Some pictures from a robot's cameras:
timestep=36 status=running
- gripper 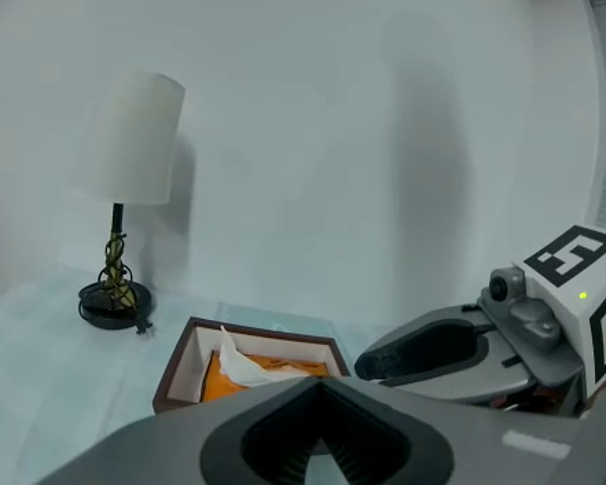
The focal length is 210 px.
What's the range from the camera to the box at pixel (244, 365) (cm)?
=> 15.7 cm
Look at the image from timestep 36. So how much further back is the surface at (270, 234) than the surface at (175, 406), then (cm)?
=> 31.4 cm
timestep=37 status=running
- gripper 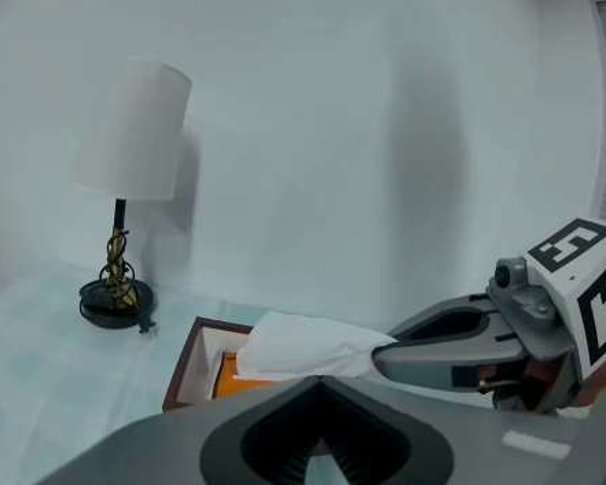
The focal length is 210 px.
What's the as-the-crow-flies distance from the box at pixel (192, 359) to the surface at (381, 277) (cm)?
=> 45.6 cm
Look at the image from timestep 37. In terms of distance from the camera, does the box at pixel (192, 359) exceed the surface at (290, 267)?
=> No
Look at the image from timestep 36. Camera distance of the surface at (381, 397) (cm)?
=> 6.6 cm
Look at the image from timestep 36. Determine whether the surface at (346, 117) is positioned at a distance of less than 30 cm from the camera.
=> No
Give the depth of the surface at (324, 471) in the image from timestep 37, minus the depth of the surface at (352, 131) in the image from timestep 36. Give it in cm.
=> -26.1 cm
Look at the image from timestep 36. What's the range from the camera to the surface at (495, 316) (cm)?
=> 10.6 cm
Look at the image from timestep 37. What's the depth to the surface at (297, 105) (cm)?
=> 37.6 cm
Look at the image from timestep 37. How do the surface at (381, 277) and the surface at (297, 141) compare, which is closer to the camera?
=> The surface at (297, 141)
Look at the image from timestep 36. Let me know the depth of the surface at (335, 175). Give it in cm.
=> 42.9 cm
